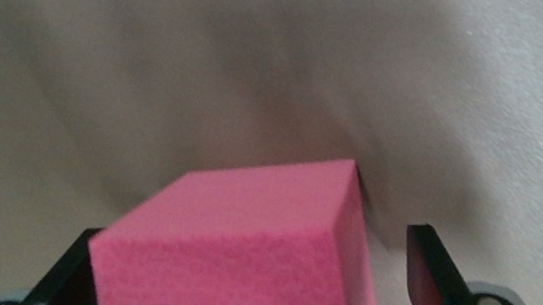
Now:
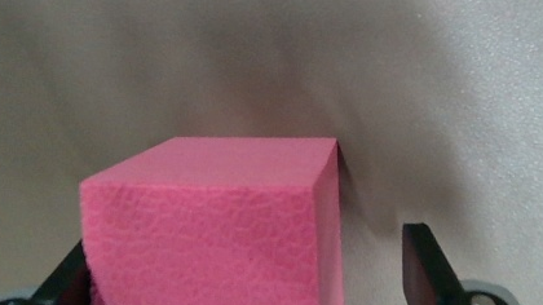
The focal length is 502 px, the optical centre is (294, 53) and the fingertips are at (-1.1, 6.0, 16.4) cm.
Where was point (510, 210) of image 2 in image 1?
[530, 215]
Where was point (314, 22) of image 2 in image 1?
[328, 26]
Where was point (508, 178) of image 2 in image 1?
[528, 182]
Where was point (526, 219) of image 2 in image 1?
out of view
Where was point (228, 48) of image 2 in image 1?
[237, 54]
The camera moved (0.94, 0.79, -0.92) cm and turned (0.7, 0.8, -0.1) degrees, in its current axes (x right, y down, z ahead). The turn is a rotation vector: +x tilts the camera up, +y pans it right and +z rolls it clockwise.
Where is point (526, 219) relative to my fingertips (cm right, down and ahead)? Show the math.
Match in image 1: out of view, so can't triangulate
Estimated depth: about 15.5 cm
Right of the camera: about 7.3 cm
Down from the camera: about 5.2 cm
From the fingertips = (right, down, depth) - fingertips = (7.3, 5.2, 15.5) - (-1.1, 6.0, 16.4) = (8.4, -0.8, -0.9) cm
Between the fingers? no
